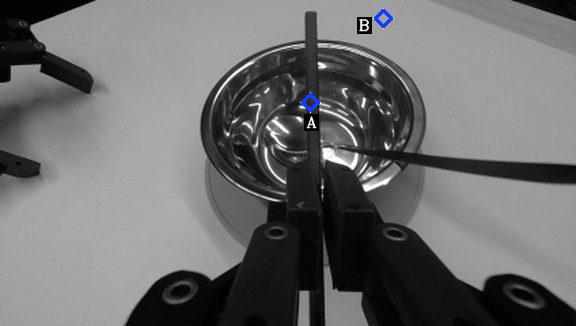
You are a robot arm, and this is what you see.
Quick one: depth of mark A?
roughly 119 mm
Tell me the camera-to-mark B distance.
roughly 319 mm
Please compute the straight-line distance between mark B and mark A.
roughly 258 mm
